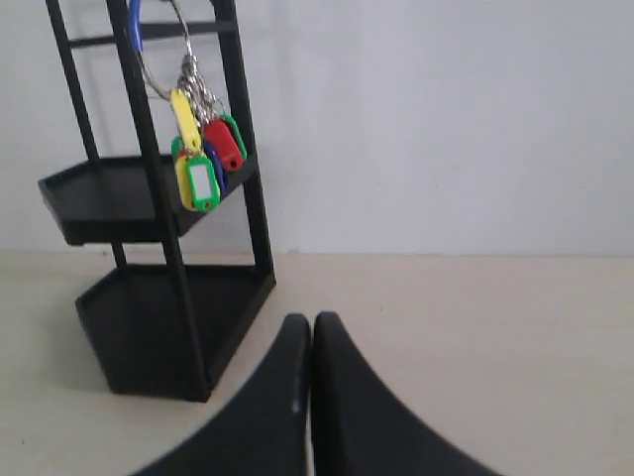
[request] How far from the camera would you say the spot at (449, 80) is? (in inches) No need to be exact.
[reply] Roughly 24 in.
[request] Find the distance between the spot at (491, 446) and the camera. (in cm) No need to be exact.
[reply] It's roughly 38 cm from the lens.
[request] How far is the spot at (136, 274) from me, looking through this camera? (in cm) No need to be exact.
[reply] 71 cm.
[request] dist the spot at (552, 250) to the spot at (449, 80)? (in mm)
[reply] It's about 263 mm.
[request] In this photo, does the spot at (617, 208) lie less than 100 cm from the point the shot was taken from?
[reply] yes
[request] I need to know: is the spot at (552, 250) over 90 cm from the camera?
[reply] no
